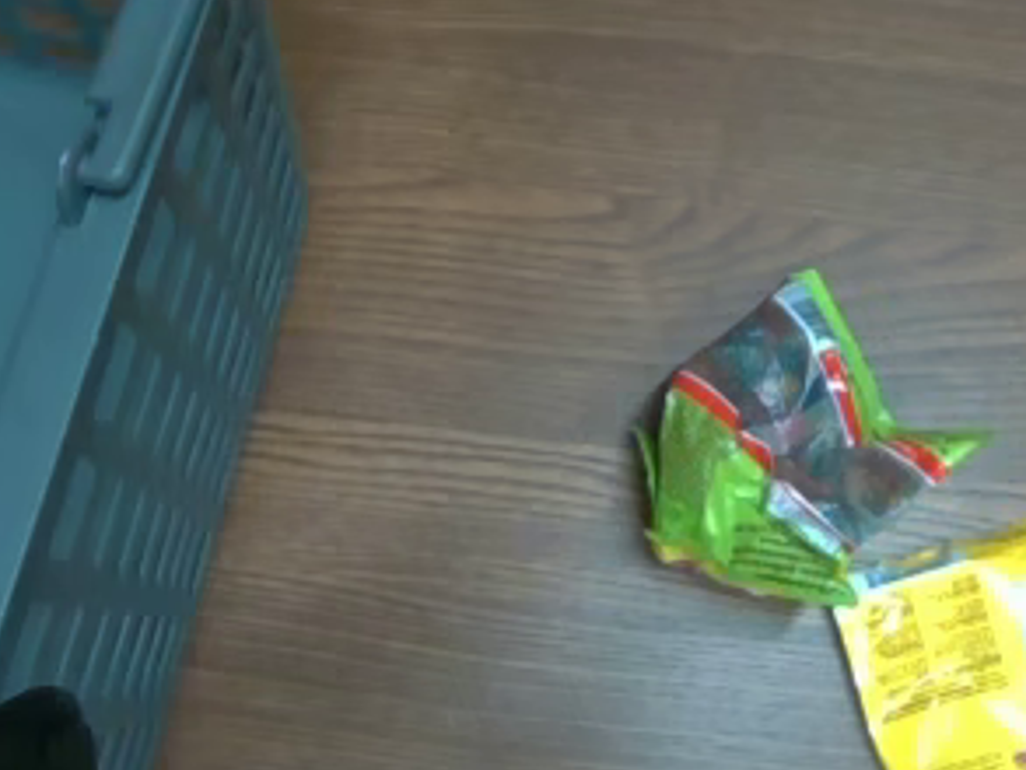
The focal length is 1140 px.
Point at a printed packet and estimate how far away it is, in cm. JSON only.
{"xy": [786, 467], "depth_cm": 47.2}
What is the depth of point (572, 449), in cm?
51.6
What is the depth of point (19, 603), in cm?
23.0
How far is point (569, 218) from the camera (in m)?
0.55
